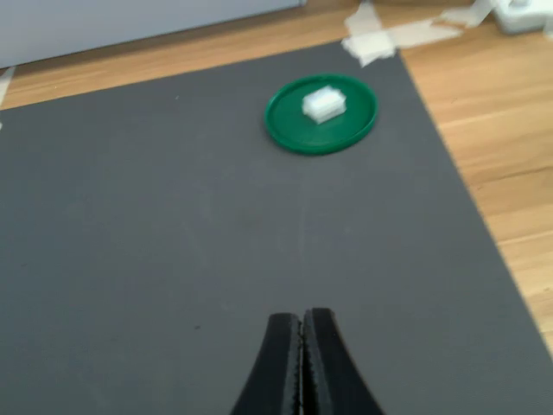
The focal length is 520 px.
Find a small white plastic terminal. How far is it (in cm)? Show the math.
Location: (323, 104)
Edges: (303, 114), (343, 95)
Apparent size = √((343 − 303)² + (114 − 95)²) = 44 px
Real size ≈ 3.4 cm
Depth = focal length × real size / apparent size = 520 × 3.4 / 44 = 40.2 cm
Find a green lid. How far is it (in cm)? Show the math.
Location: (292, 129)
Edges: (265, 114), (376, 114)
Apparent size = 376 − 265 = 111 px
Real size ≈ 8.6 cm
Depth = focal length × real size / apparent size = 520 × 8.6 / 111 = 40.3 cm
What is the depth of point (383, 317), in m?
0.30
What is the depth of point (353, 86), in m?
0.43
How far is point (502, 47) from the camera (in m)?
0.44
